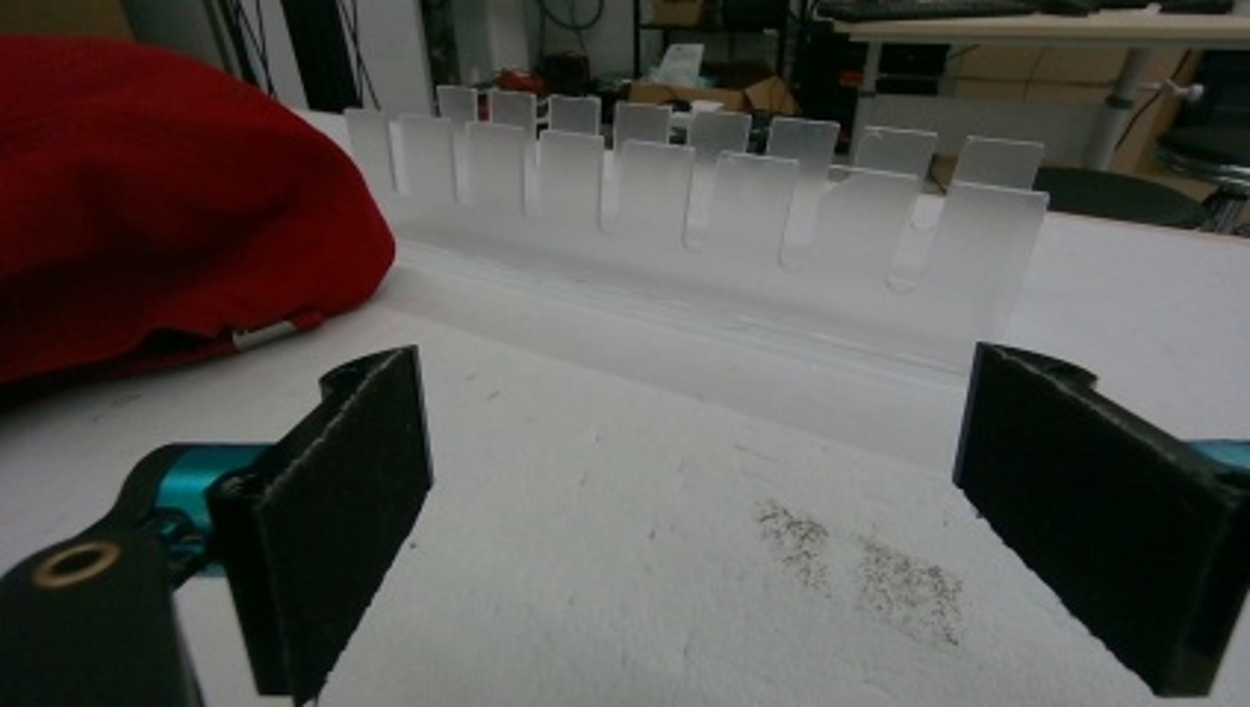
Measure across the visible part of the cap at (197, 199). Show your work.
Real size ≈ 10.8 cm
Edges: (197, 60), (197, 360)
Size in pixels = 360 - 60 = 300 px
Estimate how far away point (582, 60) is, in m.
3.133
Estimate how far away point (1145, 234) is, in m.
0.329
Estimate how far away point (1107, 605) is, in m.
0.072
